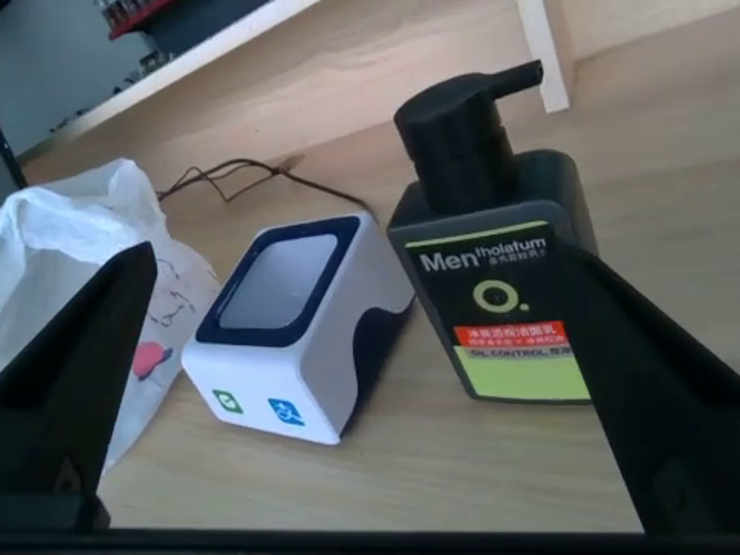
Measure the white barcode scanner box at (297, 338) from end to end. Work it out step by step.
Real size ~ 13.3 cm
Edge pixels: (243, 424), (372, 219)
Apparent size = sqrt((372 - 243)**2 + (424 - 219)**2) = 242 px
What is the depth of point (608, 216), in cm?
28.5
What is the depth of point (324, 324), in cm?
23.8
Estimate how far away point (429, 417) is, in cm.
23.6
